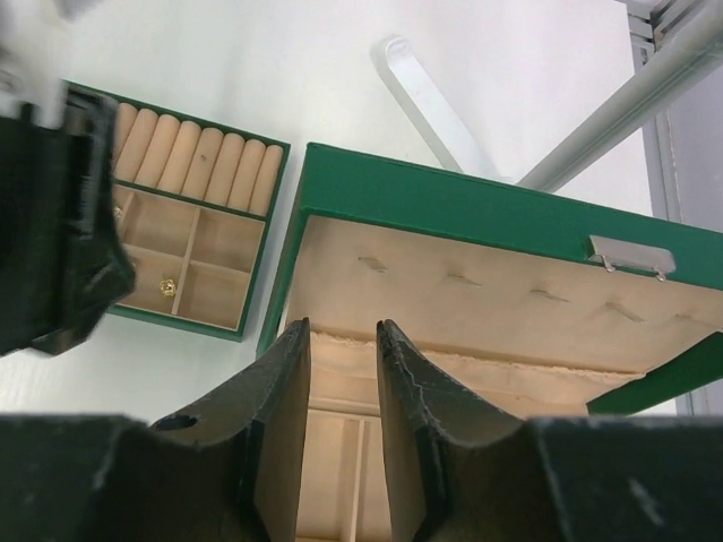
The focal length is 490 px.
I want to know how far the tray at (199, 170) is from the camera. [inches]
14.0in

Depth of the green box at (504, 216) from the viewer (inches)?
6.5in

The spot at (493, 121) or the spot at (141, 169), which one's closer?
the spot at (141, 169)

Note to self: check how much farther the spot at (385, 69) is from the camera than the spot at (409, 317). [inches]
8.0in

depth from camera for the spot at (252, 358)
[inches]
13.6in

